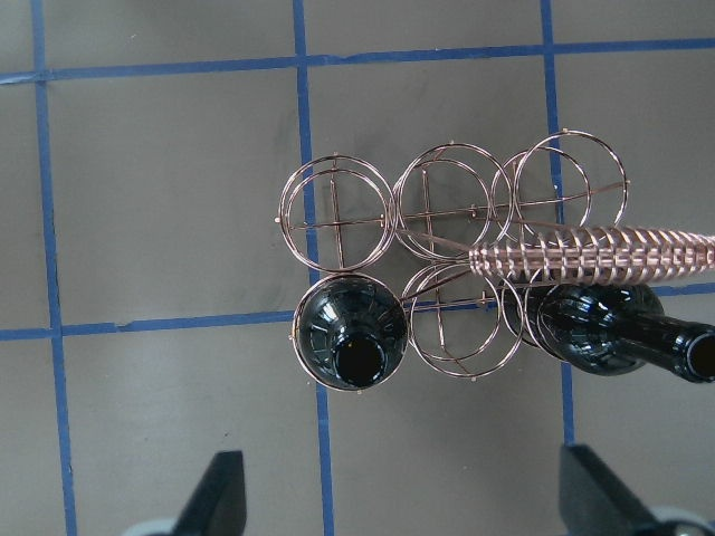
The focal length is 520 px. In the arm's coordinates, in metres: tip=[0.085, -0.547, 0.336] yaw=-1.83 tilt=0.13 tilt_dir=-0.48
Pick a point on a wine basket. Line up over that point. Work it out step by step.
Wine basket: at (581, 255)
Going straight down, the gripper lands at: (364, 340)
Gap right in the picture: about 0.062 m
Gap up in the picture: about 0.063 m
Picture right, in the arm's axes = (cos(yaw), sin(yaw)) = (cos(-1.83), sin(-1.83)) = (-0.256, -0.967)
Picture up, in the arm's axes = (-sin(yaw), cos(yaw)) = (0.967, -0.256)
Move = gap right * picture right + gap up * picture up = 0.062 * (-0.256, -0.967) + 0.063 * (0.967, -0.256) = (0.045, -0.076) m
Goal = tip + move = (0.085, -0.547) + (0.045, -0.076) = (0.130, -0.623) m
Distance to move = sqrt(0.045^2 + (-0.076)^2) = 0.088 m
Lined up to begin with (within 0.02 m)? 0.088 >= 0.02, so no
